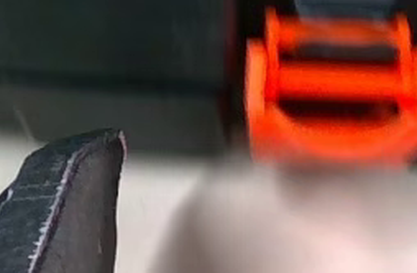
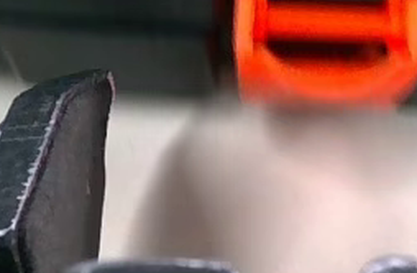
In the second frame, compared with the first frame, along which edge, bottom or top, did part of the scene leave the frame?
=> top
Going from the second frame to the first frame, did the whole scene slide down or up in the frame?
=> down
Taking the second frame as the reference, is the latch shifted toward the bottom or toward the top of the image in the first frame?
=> toward the bottom
